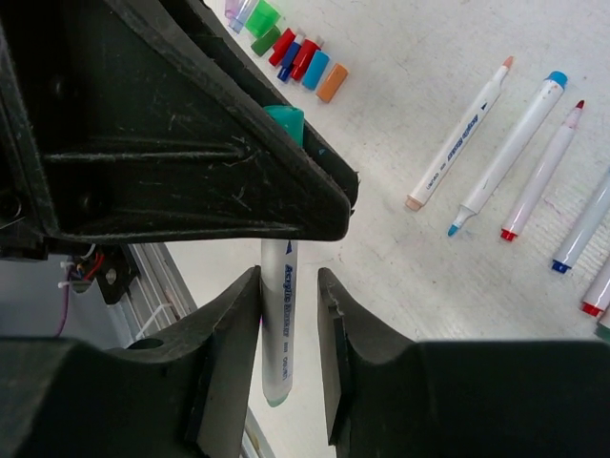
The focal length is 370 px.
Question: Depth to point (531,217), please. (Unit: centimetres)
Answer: The depth is 22.2 centimetres.

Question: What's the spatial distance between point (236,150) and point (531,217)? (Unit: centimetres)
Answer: Looks like 19.8 centimetres.

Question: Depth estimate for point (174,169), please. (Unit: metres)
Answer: Looks like 0.103 metres.

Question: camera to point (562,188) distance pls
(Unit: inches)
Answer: About 8.4 inches from the camera.

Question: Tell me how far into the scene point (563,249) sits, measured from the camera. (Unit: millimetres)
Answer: The depth is 206 millimetres.

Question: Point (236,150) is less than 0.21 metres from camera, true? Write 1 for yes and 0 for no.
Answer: 1

